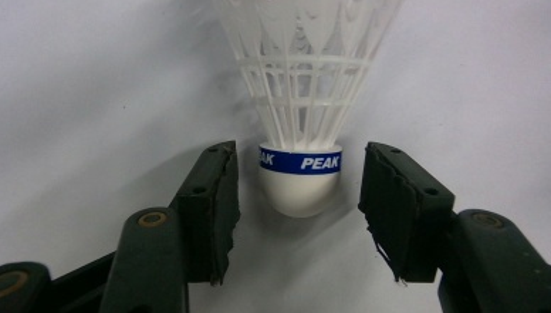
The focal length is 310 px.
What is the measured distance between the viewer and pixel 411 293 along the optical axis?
0.380ft

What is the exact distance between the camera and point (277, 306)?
0.109 meters

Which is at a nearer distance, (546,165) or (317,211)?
(317,211)

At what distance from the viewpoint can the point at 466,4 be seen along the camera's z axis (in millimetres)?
126

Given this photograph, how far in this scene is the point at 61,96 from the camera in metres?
0.103

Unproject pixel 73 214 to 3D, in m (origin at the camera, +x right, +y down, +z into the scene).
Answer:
(-0.067, 0.019, 0.101)

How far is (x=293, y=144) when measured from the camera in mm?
88

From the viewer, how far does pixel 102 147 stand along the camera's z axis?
4.08 inches

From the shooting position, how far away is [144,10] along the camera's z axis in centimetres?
10.8

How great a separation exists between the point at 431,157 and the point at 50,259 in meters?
0.140

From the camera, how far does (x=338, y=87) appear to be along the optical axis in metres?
0.075

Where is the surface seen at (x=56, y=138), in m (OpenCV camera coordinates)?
(-0.073, -0.006, 0.102)

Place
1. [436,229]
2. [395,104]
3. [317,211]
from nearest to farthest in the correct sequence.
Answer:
1. [436,229]
2. [317,211]
3. [395,104]

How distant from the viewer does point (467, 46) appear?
0.125 meters

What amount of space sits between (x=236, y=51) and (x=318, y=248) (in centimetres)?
7.4

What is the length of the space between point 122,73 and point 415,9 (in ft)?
0.374

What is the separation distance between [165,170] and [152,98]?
0.025 meters

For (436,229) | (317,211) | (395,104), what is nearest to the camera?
(436,229)

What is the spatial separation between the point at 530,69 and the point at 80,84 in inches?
6.90

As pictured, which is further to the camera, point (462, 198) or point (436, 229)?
point (462, 198)

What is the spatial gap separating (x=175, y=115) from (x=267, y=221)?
4.9 centimetres

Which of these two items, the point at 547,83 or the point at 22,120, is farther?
the point at 547,83

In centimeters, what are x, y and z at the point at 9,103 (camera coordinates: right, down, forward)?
(-8.8, -1.8, 10.0)
